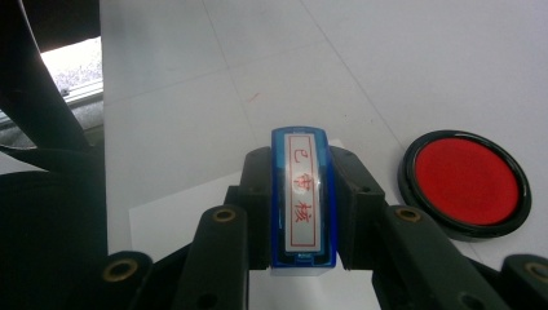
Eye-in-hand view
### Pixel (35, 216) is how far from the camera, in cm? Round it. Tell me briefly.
19 cm.

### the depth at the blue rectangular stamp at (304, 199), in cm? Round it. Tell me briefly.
9 cm or so.

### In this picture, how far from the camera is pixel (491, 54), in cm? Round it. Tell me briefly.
About 23 cm from the camera.

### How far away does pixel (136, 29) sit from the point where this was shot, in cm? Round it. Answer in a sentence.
It's 28 cm away.

